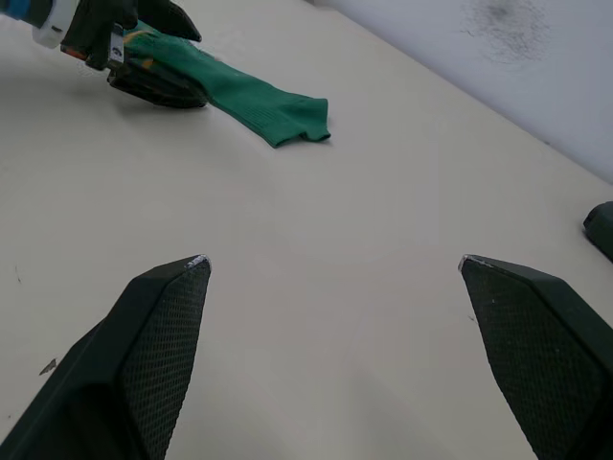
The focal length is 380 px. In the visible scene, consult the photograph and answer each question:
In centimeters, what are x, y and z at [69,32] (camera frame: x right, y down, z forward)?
(-16.6, -13.7, 26.0)

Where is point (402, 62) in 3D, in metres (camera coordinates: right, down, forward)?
(0.168, -0.289, 0.657)

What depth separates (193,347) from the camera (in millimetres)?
91

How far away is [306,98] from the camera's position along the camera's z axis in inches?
16.19

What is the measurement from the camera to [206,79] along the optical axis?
37.1cm

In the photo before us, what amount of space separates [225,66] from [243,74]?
22mm

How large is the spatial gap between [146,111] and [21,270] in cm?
17.6

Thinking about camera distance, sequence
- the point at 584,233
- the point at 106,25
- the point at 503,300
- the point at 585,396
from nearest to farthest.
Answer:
the point at 585,396
the point at 503,300
the point at 106,25
the point at 584,233

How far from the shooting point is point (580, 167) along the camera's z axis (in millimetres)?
565

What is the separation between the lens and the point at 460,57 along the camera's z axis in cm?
68.4

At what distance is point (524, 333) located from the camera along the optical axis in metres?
0.074

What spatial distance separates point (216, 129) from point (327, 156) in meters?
0.104

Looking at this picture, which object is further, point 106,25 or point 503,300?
point 106,25

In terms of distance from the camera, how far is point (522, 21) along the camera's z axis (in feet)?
1.965

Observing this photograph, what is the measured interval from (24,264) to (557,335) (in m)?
0.228

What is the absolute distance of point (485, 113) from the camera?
600 mm

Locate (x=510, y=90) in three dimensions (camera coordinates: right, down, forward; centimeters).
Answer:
(35.2, -23.8, 64.6)

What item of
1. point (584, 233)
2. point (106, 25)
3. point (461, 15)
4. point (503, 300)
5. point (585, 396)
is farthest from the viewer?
point (461, 15)

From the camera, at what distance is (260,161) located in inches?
12.68

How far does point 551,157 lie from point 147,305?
0.633 metres

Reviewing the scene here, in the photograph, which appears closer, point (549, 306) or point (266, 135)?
point (549, 306)

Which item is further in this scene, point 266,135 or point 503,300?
point 266,135

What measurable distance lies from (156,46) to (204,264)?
0.316 m
